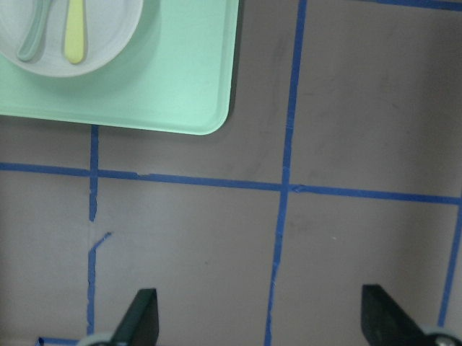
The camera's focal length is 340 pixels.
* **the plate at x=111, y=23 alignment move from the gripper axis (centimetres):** 15.6 to the left / 21.0 up
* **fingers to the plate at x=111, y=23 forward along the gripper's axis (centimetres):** 25.4
